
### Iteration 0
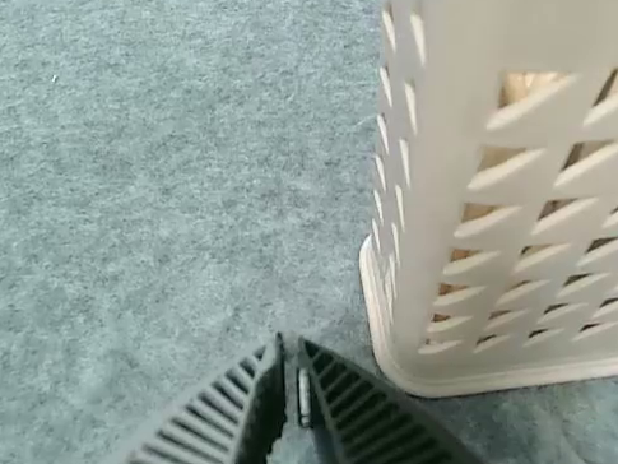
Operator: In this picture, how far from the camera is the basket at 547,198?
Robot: ~10.0 cm
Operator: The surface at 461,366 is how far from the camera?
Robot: ~16.1 cm
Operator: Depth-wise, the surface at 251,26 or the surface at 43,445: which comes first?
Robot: The surface at 43,445

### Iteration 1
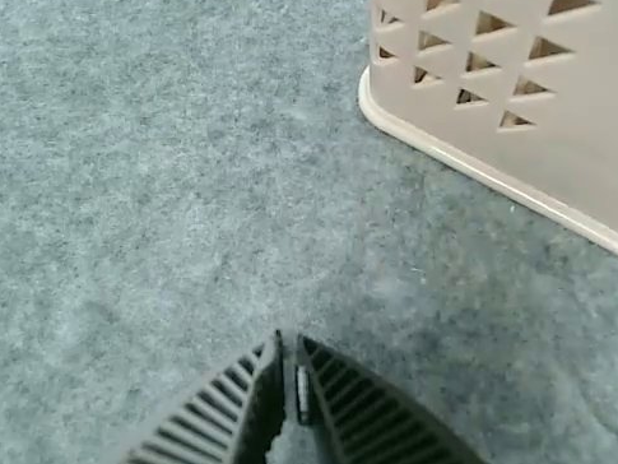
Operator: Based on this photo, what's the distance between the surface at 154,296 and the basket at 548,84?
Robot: ~12.0 cm
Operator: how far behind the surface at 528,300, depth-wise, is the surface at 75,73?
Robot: ~5.0 cm
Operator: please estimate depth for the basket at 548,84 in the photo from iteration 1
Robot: ~13.4 cm
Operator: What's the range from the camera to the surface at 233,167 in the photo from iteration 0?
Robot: ~22.4 cm
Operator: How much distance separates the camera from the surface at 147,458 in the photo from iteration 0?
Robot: ~8.8 cm
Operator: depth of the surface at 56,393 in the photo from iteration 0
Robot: ~18.1 cm
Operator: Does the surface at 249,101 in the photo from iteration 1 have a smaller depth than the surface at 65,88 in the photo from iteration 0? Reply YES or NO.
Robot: YES
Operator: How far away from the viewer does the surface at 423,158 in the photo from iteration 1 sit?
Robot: ~18.2 cm
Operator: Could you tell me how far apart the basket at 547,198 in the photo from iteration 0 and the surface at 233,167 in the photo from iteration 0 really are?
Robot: ~14.4 cm
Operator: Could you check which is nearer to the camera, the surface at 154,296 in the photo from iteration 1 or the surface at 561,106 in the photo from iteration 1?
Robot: The surface at 561,106 in the photo from iteration 1
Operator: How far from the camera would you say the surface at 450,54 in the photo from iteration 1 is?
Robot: ~14.7 cm
